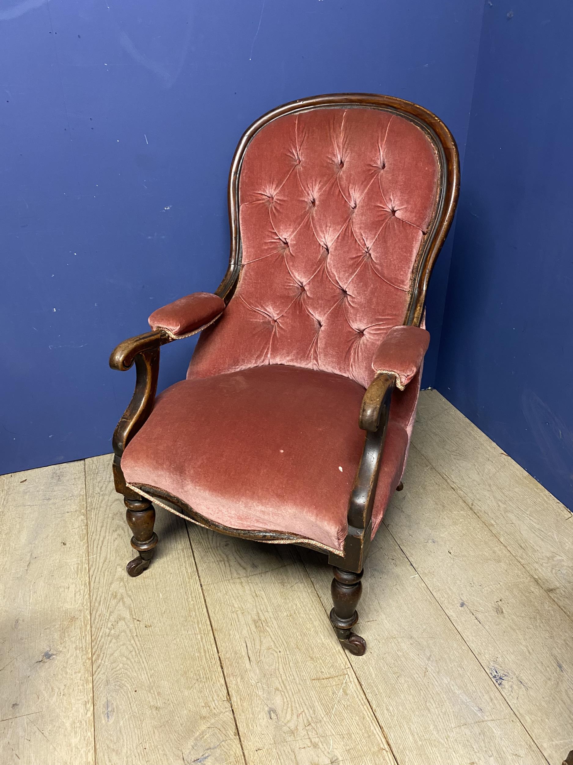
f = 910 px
What is the real-world size of the chair seat cushion located at [263, 450] at its longest? In m, please. Reply in plain English. Answer: About 0.52 metres.
How far is the wooden armrest support located at [367, 473] from where the picture was taken? In m, please. Reply in plain English. Answer: Maybe 1.62 metres.
Which one is more distant from the lens: the buttoned chair back located at [326, 239] or the chair seat cushion located at [263, 450]? Reply in plain English. Answer: the buttoned chair back
How wide must the gripper open to fit around the chair leg located at [347, 609]? In m, please. Reply in plain English. Answer: About 0.05 metres across.
Do you know how wide the buttoned chair back located at [326, 239] is? In m, please. Reply in plain English. Answer: My estimate is 0.45 metres.
